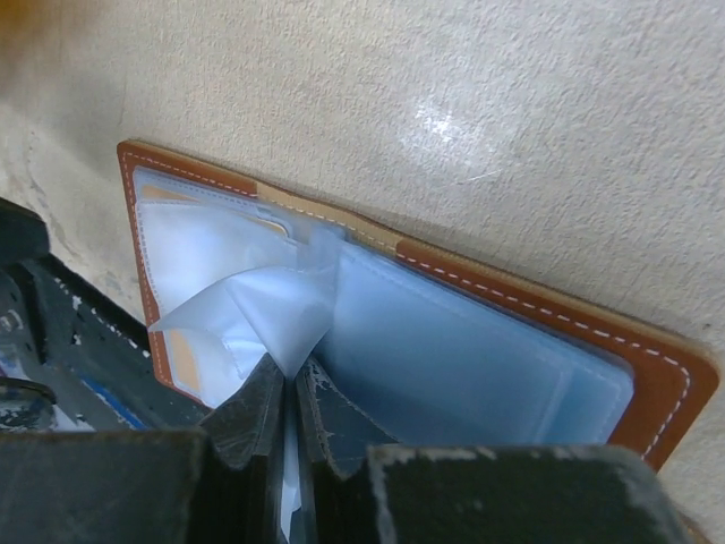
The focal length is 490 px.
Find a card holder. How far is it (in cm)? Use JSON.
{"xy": [477, 359], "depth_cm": 10.2}
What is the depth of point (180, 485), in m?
0.03
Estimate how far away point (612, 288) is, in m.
0.09
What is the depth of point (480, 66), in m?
0.09
